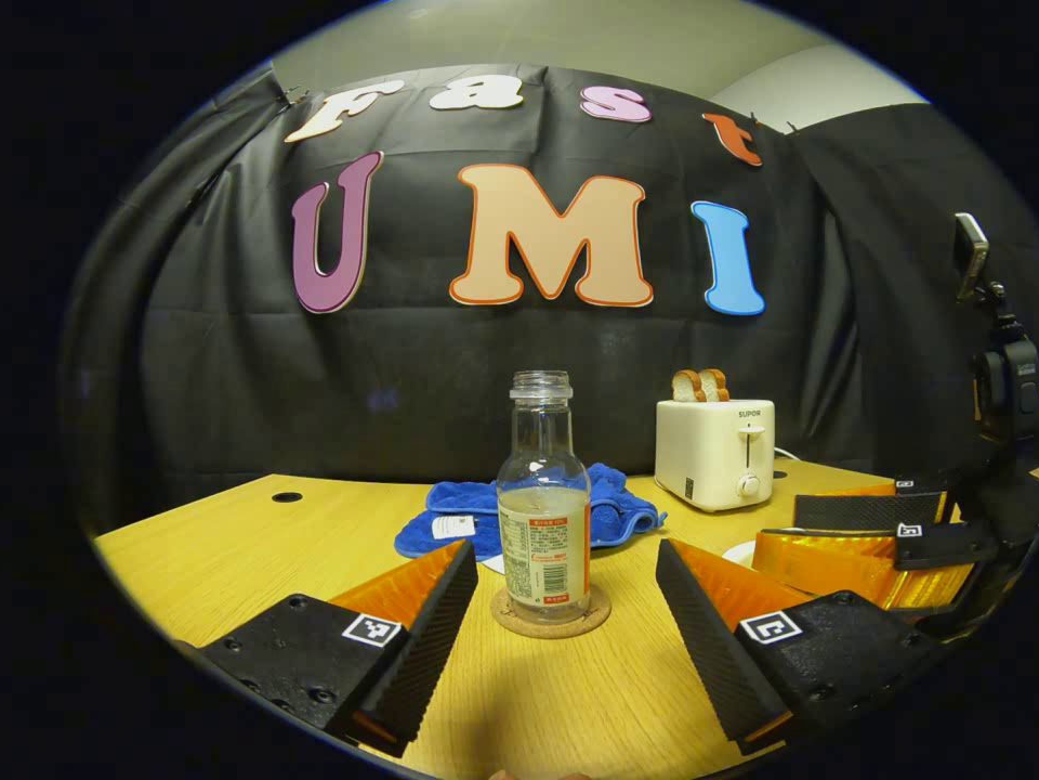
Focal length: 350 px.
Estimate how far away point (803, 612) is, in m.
0.061
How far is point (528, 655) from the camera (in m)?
0.153
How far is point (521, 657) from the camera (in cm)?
15.2
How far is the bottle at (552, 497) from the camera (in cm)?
19.8
